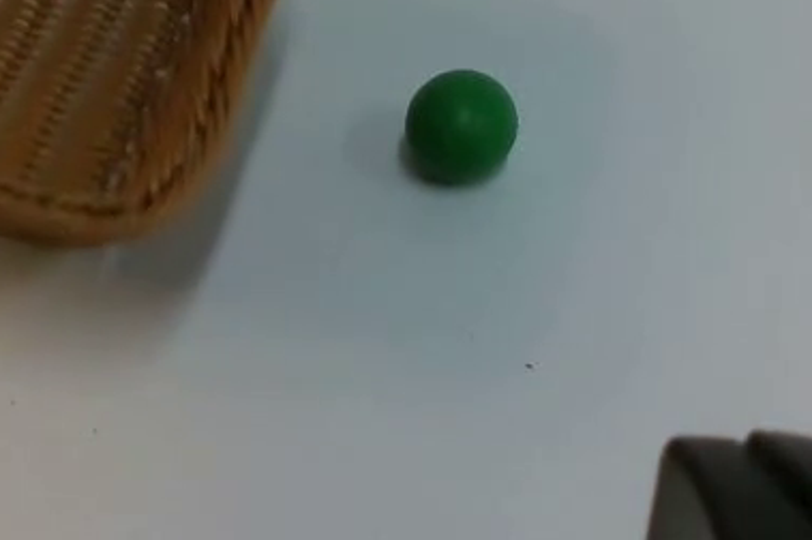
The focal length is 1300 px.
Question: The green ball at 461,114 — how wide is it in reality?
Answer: 42 mm

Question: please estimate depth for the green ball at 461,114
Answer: 496 mm

